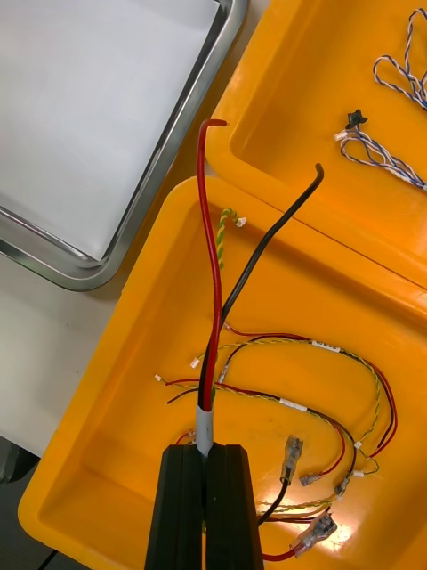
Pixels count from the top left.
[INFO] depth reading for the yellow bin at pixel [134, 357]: 30.7 cm
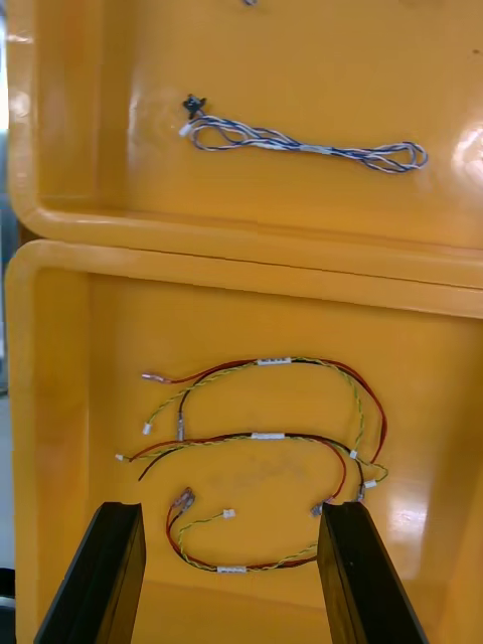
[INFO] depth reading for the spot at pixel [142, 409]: 30.0 cm
